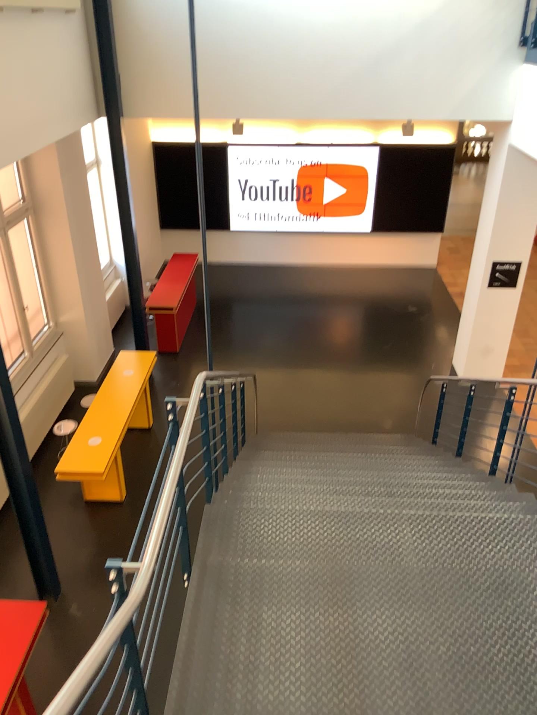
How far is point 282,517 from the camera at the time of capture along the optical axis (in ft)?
11.4

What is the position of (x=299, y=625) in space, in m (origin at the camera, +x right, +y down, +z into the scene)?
(0.15, 1.28, 2.75)

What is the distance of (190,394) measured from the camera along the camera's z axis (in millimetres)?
2643

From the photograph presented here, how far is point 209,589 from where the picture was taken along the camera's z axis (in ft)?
9.60

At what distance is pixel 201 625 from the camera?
2.75m

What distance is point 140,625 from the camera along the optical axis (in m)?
2.19

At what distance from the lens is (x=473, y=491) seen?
4031 mm

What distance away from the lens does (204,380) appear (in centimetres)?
284

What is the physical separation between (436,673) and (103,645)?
5.80ft

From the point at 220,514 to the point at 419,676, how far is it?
1.37m

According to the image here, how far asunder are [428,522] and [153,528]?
1847mm

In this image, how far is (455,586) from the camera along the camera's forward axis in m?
2.93

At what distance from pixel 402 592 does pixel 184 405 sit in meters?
1.43

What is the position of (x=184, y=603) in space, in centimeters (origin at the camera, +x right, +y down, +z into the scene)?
(-39, 121, 282)

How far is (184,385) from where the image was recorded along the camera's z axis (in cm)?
270

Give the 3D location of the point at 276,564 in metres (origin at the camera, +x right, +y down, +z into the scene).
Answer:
(0.05, 1.11, 3.06)
